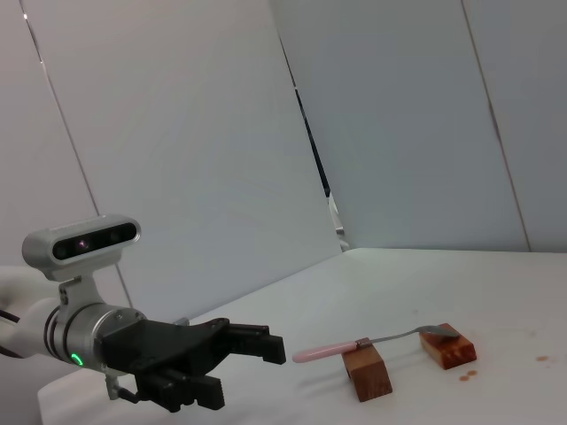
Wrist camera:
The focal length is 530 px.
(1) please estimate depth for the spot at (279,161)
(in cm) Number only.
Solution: 105.2
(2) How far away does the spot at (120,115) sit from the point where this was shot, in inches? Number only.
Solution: 36.0
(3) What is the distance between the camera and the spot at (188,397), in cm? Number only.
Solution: 38.3
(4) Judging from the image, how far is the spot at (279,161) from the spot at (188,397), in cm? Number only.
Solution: 71.1
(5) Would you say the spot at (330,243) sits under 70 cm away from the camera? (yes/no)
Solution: No
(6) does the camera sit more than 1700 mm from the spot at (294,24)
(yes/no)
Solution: No
